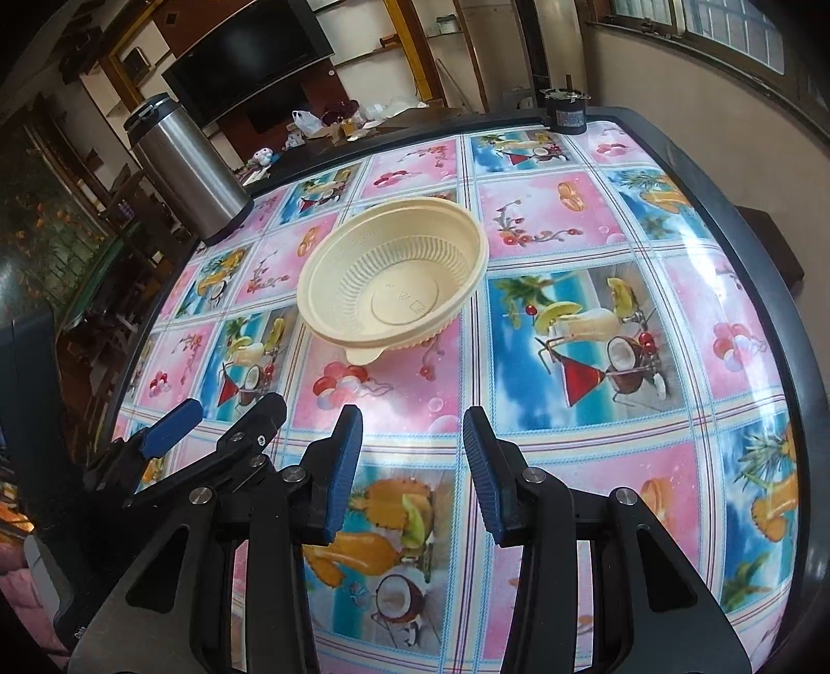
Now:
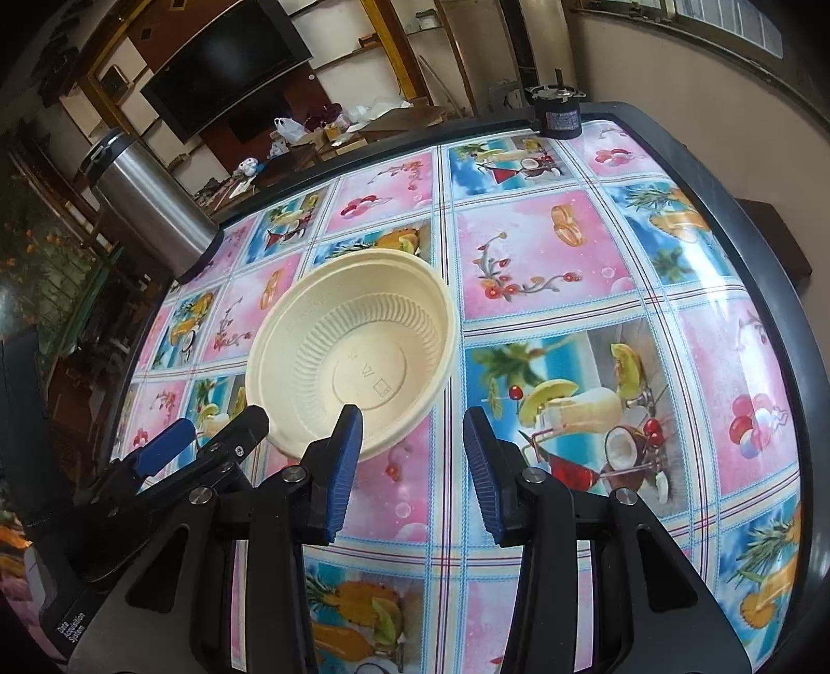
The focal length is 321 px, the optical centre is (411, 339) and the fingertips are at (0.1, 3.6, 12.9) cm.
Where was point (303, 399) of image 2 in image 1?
[345, 319]
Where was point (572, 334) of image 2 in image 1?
[576, 270]
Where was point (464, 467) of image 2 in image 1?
[490, 366]
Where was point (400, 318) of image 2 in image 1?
[433, 255]
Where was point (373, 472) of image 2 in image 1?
[408, 374]
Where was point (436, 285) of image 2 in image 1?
[470, 223]
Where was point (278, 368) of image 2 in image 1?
[325, 289]
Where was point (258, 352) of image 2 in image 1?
[306, 276]
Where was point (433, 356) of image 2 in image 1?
[462, 282]
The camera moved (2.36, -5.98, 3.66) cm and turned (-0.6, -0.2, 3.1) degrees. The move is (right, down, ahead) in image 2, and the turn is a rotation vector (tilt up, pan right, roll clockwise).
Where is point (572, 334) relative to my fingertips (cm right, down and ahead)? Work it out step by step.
In image 1: (576, 270)
Lens distortion: too large to triangulate
Depth by eye ≈ 18.6 cm
Right of the camera ≈ 10.3 cm
Down from the camera ≈ -0.3 cm
Offset = (right, down, depth) - fingertips = (10.3, -0.3, 18.6) - (0.1, 3.6, 12.9) = (10.2, -3.9, 5.7) cm
Would closing now pinch that exact spot? no
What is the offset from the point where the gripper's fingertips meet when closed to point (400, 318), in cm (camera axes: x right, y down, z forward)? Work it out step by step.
In image 1: (433, 255)
Lens distortion: small
Without the rotation = (433, 255) rotated by (0.6, 0.2, -3.1) degrees = (430, 250)
Disparity in y = 250 - 318 = -68 px
Pixels from centre = 250 - 339 = -89 px
Depth = (focal length · move down - pixels from centre · move ahead) / disparity = (321 · (-5.98) - (-89) · 3.66) / (-68) = (-1919.58 - (-325.74)) / (-68) = -1593.84 / (-68) = 23.4 cm
Right of the camera = (x - centre x) · depth / focal length = (400 - 411) · 23.4 / 321 = -0.8 cm
Down from the camera = (y - centre y) · depth / focal length = (318 - 339) · 23.4 / 321 = -1.5 cm
Offset = (right, down, depth) - fingertips = (-0.8, -1.5, 23.4) - (0.1, 3.6, 12.9) = (-0.9, -5.1, 10.5) cm
Would closing now pinch that exact spot? no
